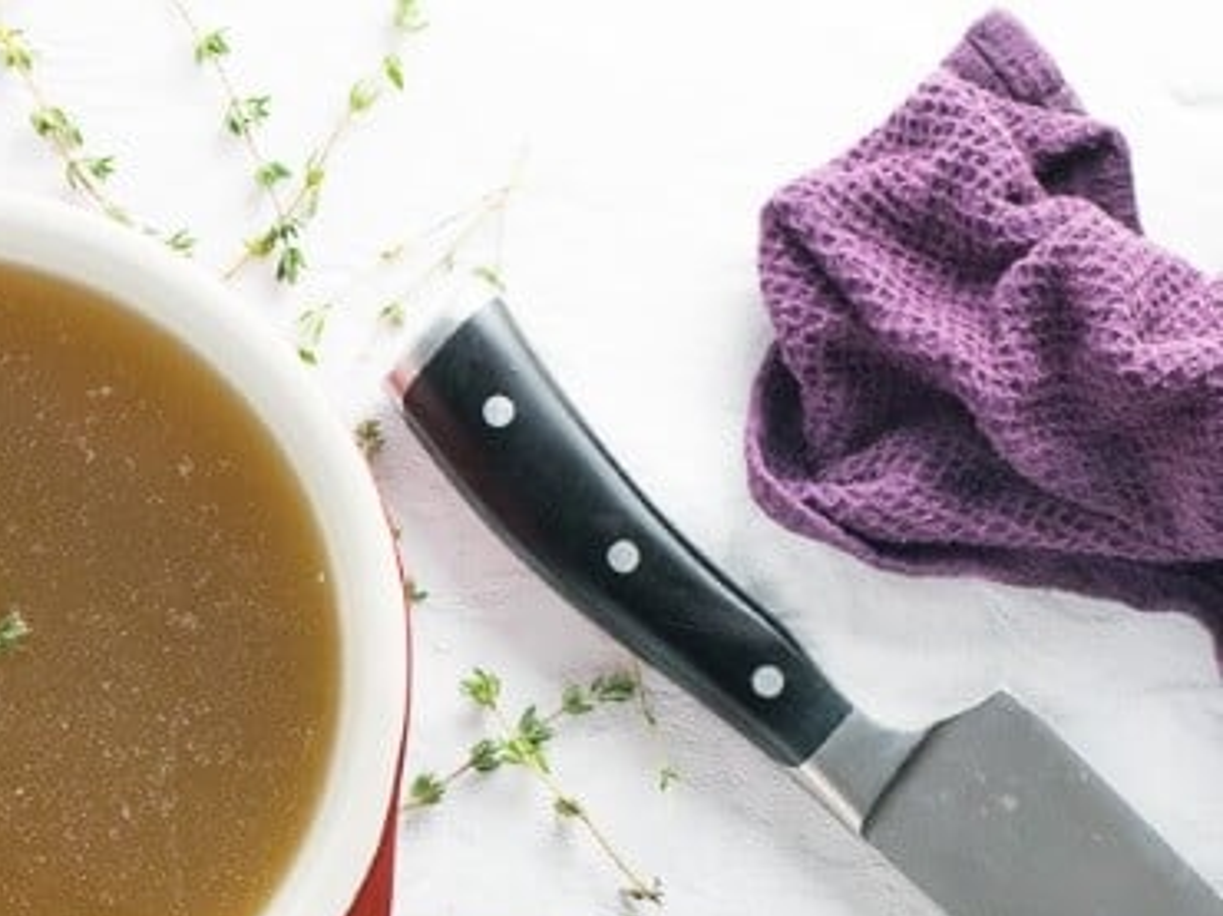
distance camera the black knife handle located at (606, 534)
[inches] Maybe 35.8 in.
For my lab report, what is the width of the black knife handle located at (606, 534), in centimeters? Around 2.8 cm across.
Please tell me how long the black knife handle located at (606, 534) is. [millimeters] Around 122 mm long.
